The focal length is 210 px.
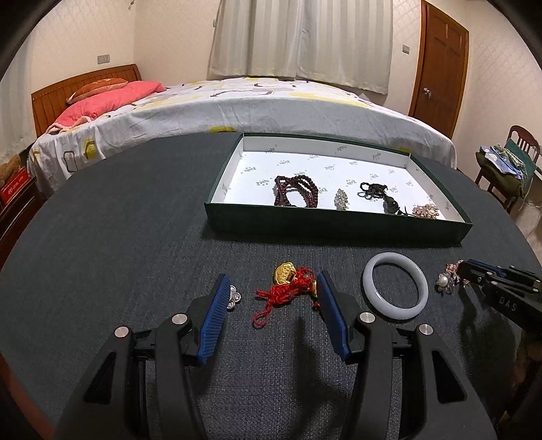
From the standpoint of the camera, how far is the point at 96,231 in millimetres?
194

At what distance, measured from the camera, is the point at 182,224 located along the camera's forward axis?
0.210 meters

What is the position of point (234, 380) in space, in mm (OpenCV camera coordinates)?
(-25, 99, 105)

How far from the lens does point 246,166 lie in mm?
304

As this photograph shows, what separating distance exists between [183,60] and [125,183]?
1.956 m

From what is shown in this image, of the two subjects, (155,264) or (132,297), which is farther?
(155,264)

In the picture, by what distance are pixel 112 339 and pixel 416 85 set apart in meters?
2.551

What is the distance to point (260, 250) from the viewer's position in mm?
188

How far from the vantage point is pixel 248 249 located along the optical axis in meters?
0.189

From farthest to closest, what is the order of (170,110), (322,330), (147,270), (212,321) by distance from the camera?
(170,110), (147,270), (322,330), (212,321)

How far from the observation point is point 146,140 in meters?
0.524

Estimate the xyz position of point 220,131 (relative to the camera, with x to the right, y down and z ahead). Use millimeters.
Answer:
(-151, -268, 529)

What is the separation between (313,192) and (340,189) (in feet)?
0.134

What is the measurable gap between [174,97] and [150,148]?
460 millimetres

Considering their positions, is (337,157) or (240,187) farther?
(337,157)

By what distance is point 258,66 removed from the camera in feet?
4.598

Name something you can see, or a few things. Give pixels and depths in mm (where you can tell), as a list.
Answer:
- round table [119, 237]: 190 mm
- black corded pendant [379, 193]: 260 mm
- shallow green tray [332, 227]: 190 mm
- pink pillow [108, 100]
- red cord charm [288, 291]
- pale jade bangle [394, 291]

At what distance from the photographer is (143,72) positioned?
136.0 centimetres
